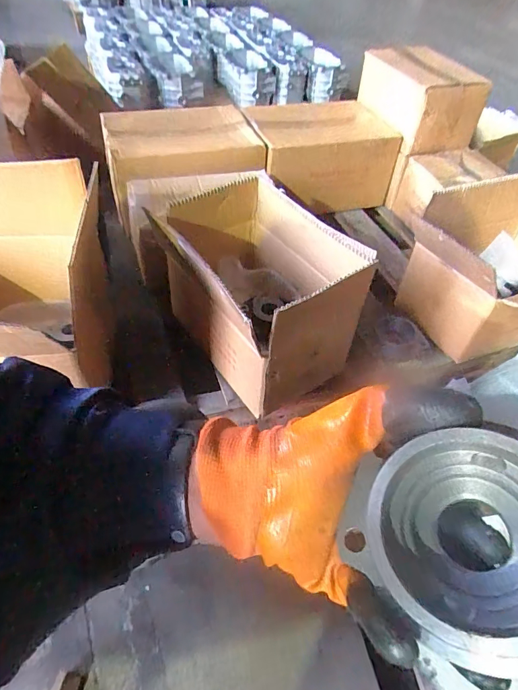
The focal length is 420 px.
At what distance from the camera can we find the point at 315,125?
111.3 cm

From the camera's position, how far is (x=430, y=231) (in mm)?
728

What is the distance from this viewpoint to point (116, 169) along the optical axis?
0.98 metres

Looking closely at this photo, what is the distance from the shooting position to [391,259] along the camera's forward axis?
1.08 m

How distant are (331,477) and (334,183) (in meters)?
1.05

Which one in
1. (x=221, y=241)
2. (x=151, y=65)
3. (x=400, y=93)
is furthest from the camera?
(x=151, y=65)

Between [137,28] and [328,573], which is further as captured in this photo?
[137,28]

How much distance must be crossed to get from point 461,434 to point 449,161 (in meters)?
1.08

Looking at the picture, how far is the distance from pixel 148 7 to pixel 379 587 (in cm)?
253.7

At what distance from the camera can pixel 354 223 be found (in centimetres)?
116.9

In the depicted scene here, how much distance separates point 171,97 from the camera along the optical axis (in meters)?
1.46

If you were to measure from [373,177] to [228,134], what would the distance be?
1.340ft

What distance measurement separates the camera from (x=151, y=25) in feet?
5.67

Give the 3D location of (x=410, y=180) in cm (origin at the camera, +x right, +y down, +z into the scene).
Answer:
(39.9, -43.4, 110.5)

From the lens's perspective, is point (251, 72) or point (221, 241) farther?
point (251, 72)

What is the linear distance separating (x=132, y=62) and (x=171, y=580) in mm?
1610

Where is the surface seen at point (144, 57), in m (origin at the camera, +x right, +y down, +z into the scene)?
(-0.416, -1.042, 1.517)

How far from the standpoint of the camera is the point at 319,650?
0.62 metres

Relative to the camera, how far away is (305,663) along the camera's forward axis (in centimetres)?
61.3

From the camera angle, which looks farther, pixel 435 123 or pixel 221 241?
pixel 435 123

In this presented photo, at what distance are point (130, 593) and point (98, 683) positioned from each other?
115 mm

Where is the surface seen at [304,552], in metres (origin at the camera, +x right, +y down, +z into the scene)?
(0.023, 0.107, 0.215)

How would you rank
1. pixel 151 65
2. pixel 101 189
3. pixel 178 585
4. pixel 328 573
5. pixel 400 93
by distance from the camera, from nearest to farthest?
pixel 328 573, pixel 178 585, pixel 400 93, pixel 101 189, pixel 151 65
